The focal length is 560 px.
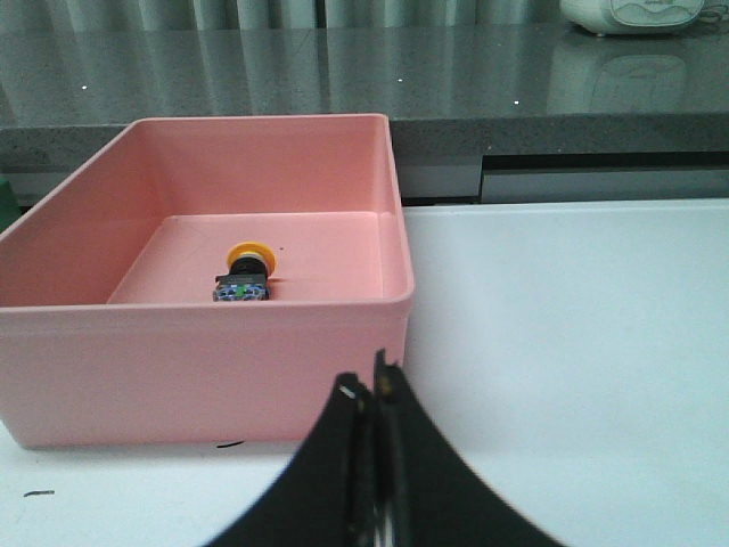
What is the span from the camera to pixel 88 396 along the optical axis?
29.7 centimetres

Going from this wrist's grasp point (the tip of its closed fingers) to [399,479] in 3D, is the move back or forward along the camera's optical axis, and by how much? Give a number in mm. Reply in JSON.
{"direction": "back", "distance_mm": 41}

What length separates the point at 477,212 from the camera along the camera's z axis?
57.7 centimetres

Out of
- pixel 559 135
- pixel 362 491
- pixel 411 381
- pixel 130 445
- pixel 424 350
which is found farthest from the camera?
pixel 559 135

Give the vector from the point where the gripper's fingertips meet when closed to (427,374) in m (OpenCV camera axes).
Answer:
(0.041, 0.043, 0.253)

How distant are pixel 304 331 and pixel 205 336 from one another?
49 millimetres

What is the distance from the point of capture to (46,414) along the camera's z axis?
1.001 ft

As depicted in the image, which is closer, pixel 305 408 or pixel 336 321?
pixel 336 321

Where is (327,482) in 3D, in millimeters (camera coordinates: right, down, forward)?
(-4, 29, 75)

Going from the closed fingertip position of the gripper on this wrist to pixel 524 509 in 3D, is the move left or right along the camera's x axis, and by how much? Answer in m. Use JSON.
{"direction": "right", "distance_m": 0.079}

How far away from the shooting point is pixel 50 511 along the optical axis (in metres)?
0.29

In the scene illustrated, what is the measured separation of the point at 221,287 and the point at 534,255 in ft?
0.90

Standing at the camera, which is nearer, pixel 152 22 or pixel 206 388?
pixel 206 388

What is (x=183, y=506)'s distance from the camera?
290 millimetres

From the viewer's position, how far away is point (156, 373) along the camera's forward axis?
0.947 ft

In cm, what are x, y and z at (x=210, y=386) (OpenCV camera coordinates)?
(-7.9, 6.6, 29.4)

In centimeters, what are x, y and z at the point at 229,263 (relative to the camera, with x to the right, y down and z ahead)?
(-10.3, 0.3, 44.0)

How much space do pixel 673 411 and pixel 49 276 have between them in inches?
15.76

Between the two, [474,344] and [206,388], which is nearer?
[206,388]

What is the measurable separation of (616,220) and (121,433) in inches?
18.65

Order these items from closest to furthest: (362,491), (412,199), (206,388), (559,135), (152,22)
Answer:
1. (362,491)
2. (206,388)
3. (559,135)
4. (412,199)
5. (152,22)

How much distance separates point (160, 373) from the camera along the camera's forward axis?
0.29m

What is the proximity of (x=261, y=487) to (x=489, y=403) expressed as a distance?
144mm

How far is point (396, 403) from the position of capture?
0.10m

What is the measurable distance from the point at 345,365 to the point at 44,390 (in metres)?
0.16

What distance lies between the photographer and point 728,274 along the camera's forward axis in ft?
1.53

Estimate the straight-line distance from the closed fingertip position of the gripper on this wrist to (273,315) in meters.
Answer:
0.16
